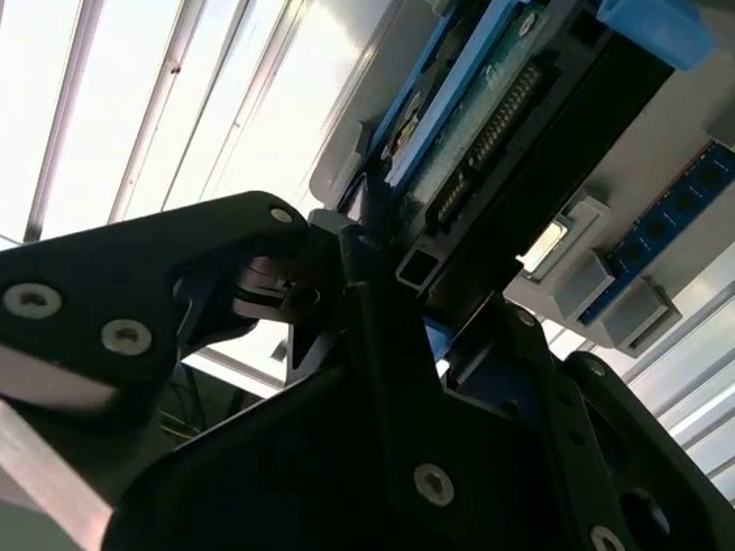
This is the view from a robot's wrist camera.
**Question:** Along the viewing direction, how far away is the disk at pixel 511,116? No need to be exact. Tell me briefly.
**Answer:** Roughly 0.10 metres from the viewpoint.

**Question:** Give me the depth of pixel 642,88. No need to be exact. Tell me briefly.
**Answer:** Depth: 0.09 metres.

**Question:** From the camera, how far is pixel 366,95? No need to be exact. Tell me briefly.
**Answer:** It's roughly 0.24 metres from the lens.

